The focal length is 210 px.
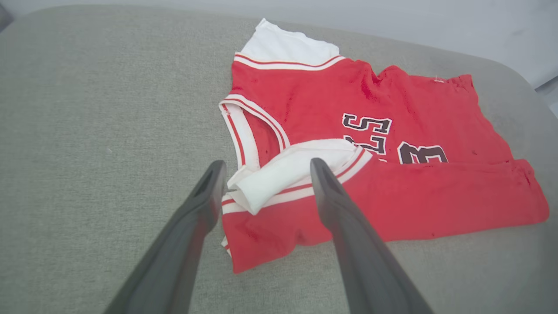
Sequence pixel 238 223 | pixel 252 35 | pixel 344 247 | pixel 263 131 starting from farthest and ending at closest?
pixel 252 35, pixel 263 131, pixel 238 223, pixel 344 247

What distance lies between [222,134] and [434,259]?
0.897 feet

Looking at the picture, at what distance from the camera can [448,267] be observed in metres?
0.232

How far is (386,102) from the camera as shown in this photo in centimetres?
30.2

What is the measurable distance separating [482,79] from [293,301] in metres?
0.541

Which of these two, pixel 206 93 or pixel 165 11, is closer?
pixel 206 93

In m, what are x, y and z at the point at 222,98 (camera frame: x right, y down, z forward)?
(-0.068, -0.063, 0.260)

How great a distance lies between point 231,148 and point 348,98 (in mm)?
175

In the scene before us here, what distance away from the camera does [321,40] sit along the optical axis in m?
0.368

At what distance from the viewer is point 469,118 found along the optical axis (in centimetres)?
33.8

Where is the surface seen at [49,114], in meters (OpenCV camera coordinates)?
(-0.243, -0.038, 0.216)

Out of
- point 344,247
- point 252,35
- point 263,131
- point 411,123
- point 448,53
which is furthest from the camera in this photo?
point 448,53

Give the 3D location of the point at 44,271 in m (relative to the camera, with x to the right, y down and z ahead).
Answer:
(-0.185, 0.096, 0.156)

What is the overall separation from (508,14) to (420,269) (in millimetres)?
793

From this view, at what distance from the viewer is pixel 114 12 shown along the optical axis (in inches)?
12.36

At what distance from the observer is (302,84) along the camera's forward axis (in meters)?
0.287

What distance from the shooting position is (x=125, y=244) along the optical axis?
0.175 metres

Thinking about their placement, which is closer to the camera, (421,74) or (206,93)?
(206,93)

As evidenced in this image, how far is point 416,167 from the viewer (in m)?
0.267

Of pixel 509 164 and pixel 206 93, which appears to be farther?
pixel 509 164

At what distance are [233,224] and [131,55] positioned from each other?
0.254 metres

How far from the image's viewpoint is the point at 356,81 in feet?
1.015

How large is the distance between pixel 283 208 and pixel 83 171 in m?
0.191
